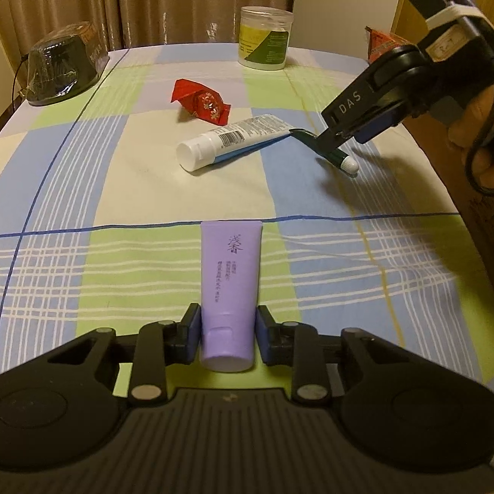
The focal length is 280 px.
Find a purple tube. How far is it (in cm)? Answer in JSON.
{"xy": [230, 282], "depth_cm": 14.5}
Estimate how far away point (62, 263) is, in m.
0.183
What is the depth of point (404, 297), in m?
0.179
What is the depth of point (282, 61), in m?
0.380
